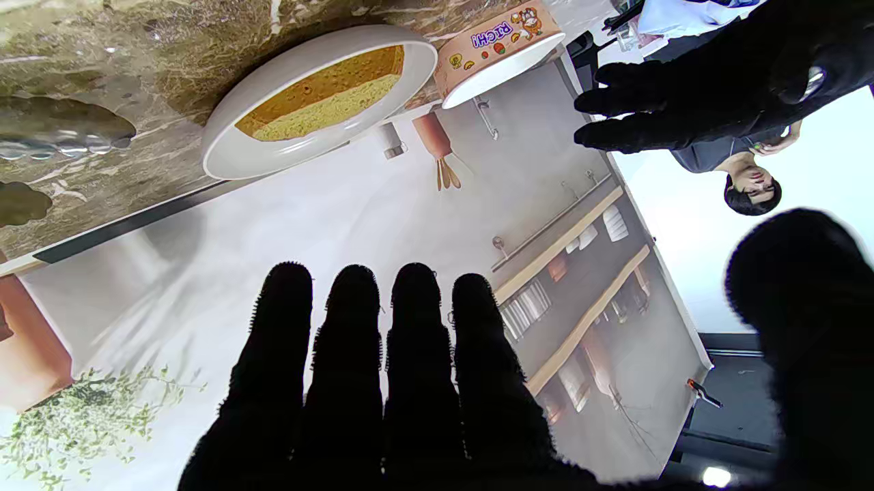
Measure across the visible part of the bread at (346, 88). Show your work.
Physical size ≈ 15.7 cm
Edge pixels: (248, 134), (403, 62)
Size in the image = √((403 - 248)² + (134 - 62)²) = 171 px
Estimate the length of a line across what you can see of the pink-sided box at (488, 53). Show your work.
Physical size ≈ 16.1 cm
Edge pixels: (435, 80), (554, 21)
Size in the image = √((554 - 435)² + (80 - 21)²) = 133 px
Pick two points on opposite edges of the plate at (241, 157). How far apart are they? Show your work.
Physical size ≈ 20.8 cm
Edge pixels: (202, 149), (430, 45)
Size in the image = √((430 - 202)² + (149 - 45)²) = 251 px
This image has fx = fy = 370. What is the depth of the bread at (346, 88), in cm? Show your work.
Distance from the camera = focal length × physical size / size in the image = 370 × 15.7 / 171 = 34.0 cm
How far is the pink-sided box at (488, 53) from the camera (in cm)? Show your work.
Distance from the camera = focal length × physical size / size in the image = 370 × 16.1 / 133 = 44.8 cm
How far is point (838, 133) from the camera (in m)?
1.653
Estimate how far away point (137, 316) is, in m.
0.524
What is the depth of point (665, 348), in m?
1.186
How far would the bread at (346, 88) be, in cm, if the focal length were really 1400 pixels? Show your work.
Distance from the camera = focal length × physical size / size in the image = 1400 × 15.7 / 171 = 128.5 cm
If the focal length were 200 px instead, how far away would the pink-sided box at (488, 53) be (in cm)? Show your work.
Distance from the camera = focal length × physical size / size in the image = 200 × 16.1 / 133 = 24.2 cm
